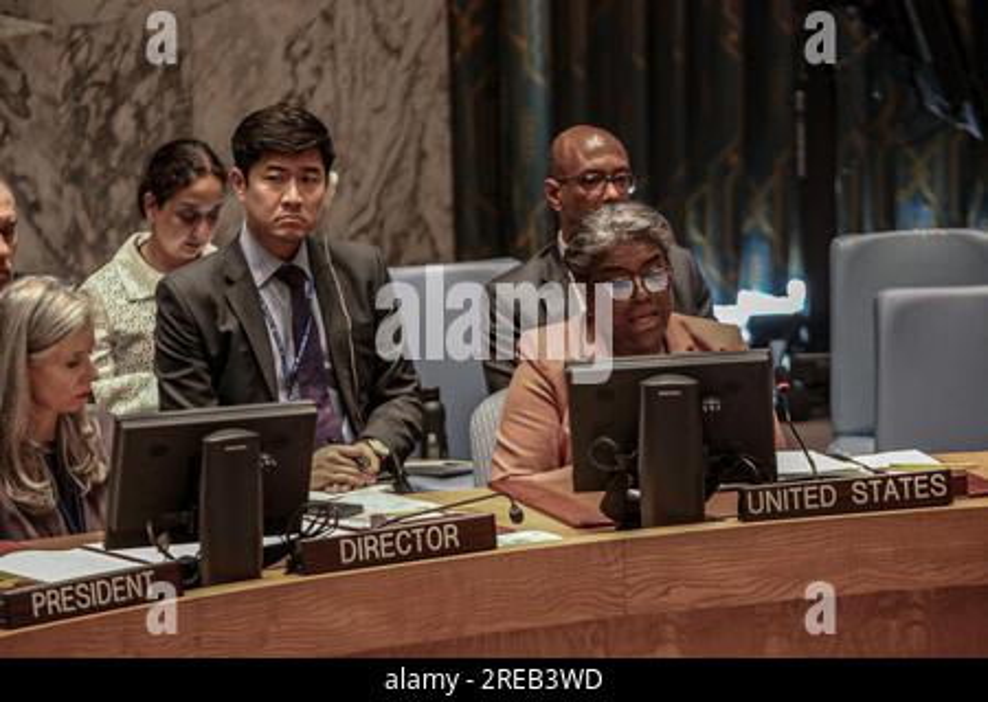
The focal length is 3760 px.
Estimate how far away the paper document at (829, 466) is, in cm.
661.3
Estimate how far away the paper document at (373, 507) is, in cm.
644.3
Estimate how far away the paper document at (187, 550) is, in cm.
568.9
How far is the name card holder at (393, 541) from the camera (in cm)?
568.4
